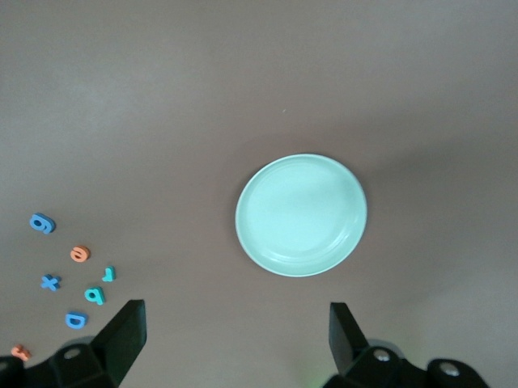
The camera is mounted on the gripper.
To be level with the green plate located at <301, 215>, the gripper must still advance 33.0 cm.
